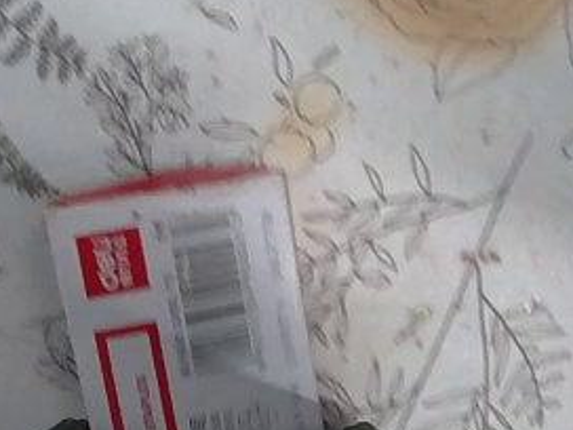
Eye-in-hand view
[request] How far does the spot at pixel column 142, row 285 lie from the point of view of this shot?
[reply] 5.1 inches
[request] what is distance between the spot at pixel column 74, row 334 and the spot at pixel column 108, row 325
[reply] 0.2 inches
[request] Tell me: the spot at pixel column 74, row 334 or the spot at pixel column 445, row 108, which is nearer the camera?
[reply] The spot at pixel column 74, row 334
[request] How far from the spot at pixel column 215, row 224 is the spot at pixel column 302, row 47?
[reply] 1.5 inches
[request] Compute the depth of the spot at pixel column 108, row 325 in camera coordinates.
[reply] 5.0 inches
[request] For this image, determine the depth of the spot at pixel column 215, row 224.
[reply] 5.1 inches
